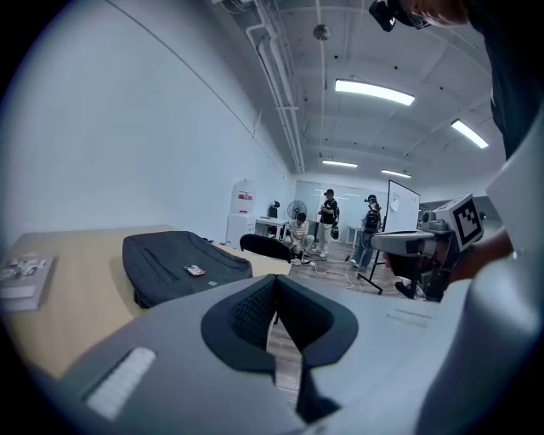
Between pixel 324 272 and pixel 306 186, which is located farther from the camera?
pixel 306 186

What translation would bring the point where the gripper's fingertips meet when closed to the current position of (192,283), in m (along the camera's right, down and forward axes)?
(-0.214, 0.119, 0.162)

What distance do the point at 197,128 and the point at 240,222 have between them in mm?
1114

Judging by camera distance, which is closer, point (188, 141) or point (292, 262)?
point (188, 141)

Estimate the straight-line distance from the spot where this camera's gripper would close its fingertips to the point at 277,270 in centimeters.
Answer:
44.0

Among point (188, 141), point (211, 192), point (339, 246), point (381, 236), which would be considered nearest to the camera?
point (381, 236)

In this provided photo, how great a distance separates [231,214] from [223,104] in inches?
51.68

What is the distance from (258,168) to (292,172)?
8.496ft

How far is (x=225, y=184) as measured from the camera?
1.465 meters

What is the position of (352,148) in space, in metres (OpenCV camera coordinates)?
(2.499, -2.146, 3.461)

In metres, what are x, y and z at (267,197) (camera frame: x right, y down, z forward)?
(-0.147, -0.402, 2.864)

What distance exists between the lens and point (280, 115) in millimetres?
1924

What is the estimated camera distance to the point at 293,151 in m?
3.256

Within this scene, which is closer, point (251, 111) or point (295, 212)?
point (251, 111)

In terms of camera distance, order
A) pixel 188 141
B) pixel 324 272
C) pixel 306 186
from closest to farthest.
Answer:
pixel 188 141
pixel 324 272
pixel 306 186

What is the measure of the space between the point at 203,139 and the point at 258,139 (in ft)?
4.046

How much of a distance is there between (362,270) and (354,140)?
3.610 m

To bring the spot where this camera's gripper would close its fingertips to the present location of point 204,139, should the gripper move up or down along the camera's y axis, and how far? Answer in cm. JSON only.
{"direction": "up", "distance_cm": 76.4}

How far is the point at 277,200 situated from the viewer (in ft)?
11.899

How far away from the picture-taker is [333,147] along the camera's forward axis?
365.8 centimetres

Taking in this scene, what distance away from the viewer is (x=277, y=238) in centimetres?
225.2

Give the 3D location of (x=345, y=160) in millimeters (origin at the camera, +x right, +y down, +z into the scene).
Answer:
(2480, -1918, 3926)

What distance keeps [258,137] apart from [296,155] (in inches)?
68.66

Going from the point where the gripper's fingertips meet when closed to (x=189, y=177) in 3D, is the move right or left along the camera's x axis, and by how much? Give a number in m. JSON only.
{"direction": "left", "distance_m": 0.733}

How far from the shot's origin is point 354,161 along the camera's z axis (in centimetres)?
382.5

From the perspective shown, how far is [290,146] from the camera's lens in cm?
301.1

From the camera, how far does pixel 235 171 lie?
1.592 metres
